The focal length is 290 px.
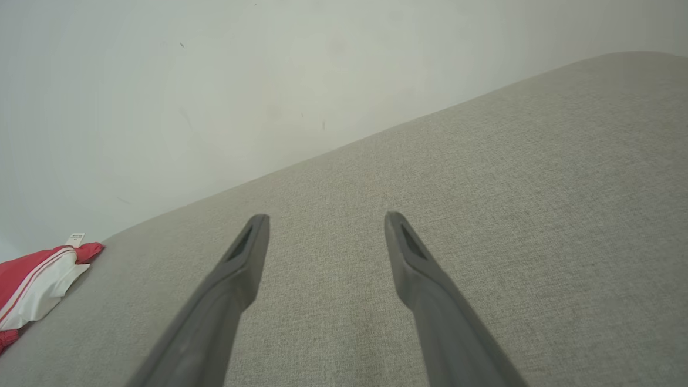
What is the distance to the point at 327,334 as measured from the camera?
19.0 centimetres

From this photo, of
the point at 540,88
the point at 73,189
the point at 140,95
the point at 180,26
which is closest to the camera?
the point at 540,88

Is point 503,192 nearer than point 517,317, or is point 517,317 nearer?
point 517,317

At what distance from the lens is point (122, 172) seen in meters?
0.705

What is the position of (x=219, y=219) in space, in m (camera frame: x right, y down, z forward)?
(-0.174, 0.036, 0.398)

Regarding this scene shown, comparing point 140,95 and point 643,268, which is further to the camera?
point 140,95

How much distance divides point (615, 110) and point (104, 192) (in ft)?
3.309

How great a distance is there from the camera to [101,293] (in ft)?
1.162

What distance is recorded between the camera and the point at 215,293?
0.074m

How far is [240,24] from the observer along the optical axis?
1.769 ft

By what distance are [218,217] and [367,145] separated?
0.774 ft

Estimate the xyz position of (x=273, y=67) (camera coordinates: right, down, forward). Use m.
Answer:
(-0.137, -0.244, 0.574)

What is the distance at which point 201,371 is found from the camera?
2.25 inches

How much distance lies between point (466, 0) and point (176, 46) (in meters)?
0.537

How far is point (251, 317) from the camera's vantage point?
0.738 ft

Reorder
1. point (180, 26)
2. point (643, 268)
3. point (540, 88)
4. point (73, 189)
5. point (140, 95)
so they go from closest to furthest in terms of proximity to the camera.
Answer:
point (643, 268) → point (540, 88) → point (180, 26) → point (140, 95) → point (73, 189)

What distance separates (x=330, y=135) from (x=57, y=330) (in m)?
0.544

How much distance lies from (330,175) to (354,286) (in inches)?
7.58

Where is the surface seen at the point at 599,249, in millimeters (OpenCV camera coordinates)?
(154, 33, 168)

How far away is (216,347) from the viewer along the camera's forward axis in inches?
2.55

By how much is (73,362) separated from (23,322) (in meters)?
0.204

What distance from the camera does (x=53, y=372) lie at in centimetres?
26.8

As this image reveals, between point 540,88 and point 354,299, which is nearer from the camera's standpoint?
point 354,299
